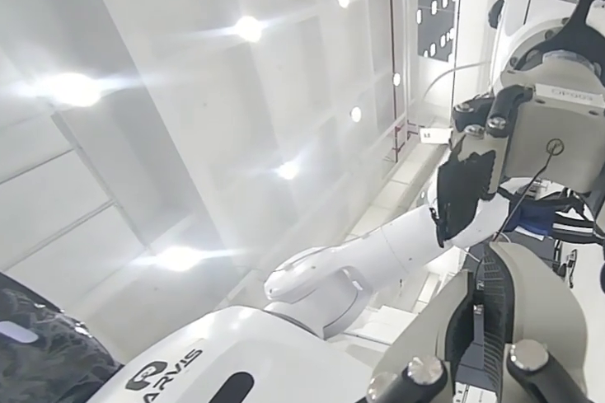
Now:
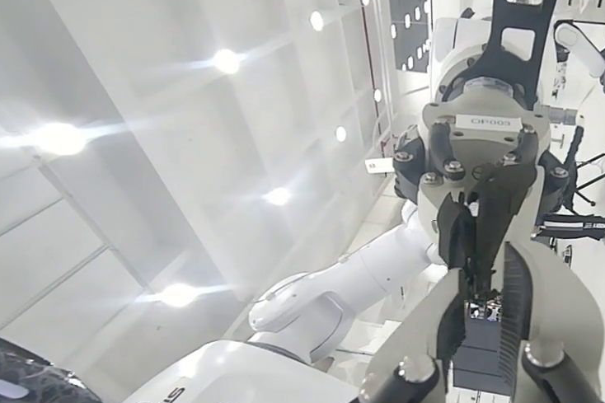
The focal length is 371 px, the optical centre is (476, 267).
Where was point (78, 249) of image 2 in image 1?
[84, 202]
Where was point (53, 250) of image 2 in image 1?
[59, 201]
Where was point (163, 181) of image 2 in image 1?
[175, 143]
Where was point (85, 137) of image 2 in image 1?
[100, 89]
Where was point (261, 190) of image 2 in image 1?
[271, 163]
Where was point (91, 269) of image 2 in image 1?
[95, 224]
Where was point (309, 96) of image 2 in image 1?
[329, 73]
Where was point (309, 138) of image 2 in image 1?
[325, 115]
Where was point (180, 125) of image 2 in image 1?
[197, 89]
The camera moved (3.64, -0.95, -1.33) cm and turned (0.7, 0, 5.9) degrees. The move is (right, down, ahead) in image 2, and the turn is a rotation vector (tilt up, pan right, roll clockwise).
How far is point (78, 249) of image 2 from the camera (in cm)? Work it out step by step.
In image 1: (84, 202)
Lens distortion: small
Without the rotation = (84, 202) rotated by (-0.7, 0, -5.9) degrees = (80, 247)
Parallax in x = 80 - 78 = 2 px, too small to triangulate
Depth by eye ~ 374.2 cm
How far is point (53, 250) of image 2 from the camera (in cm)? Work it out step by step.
In image 1: (59, 201)
Lens distortion: small
Without the rotation = (59, 201) rotated by (-0.7, 0, -5.9) degrees = (55, 249)
Parallax in x = 55 - 53 = 2 px, too small to triangulate
Depth by eye ~ 357.5 cm
